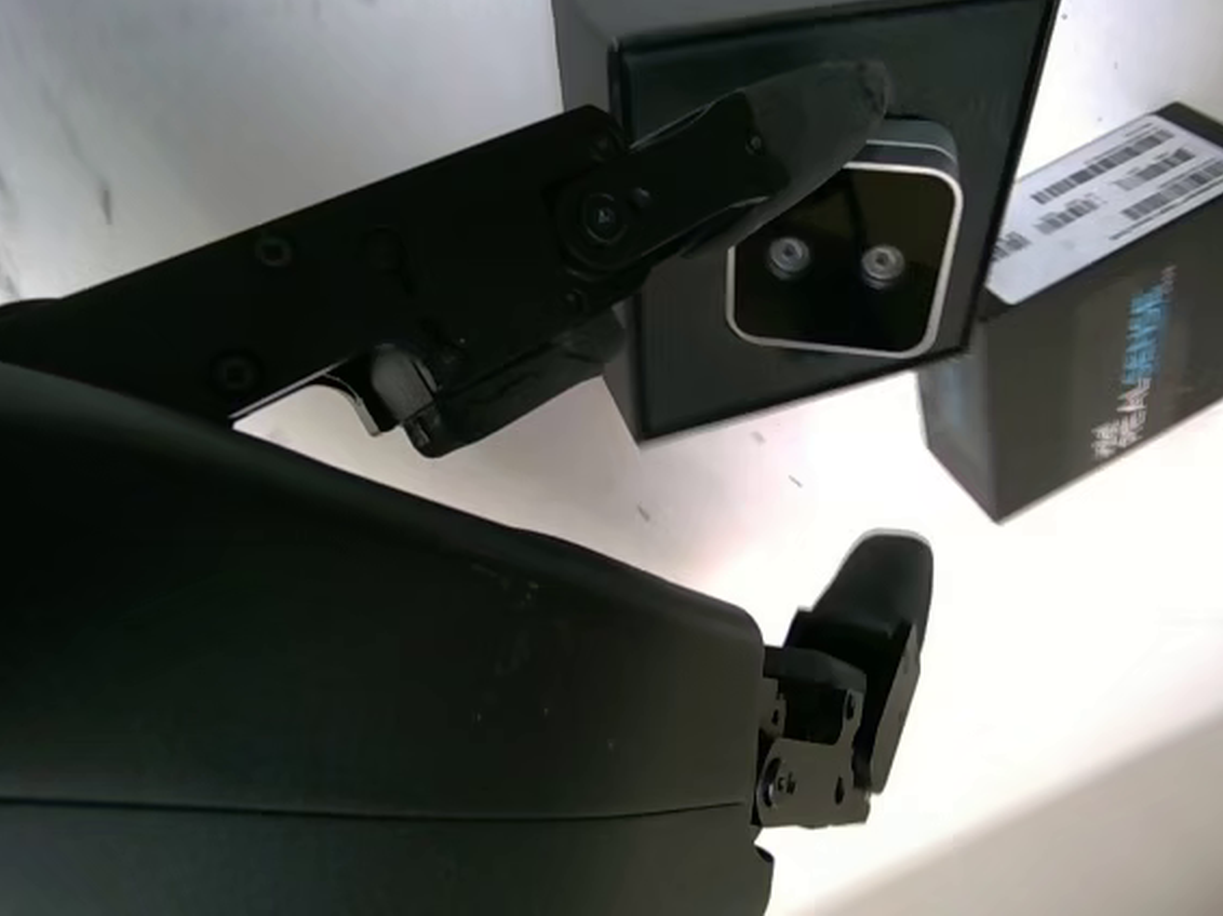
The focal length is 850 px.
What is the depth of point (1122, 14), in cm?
21.2
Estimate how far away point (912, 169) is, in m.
0.15
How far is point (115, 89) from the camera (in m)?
0.14
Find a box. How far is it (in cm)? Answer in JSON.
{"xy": [1131, 258], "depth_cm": 21.0}
